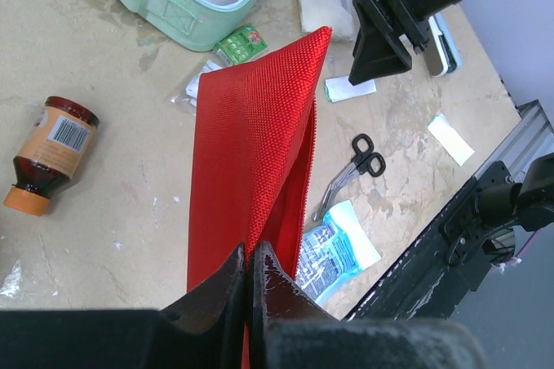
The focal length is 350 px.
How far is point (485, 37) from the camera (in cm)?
68.2
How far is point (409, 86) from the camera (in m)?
0.540
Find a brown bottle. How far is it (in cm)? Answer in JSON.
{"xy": [46, 162], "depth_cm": 27.8}
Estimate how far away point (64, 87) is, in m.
0.333
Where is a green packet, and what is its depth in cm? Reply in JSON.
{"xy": [243, 47], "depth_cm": 40.1}
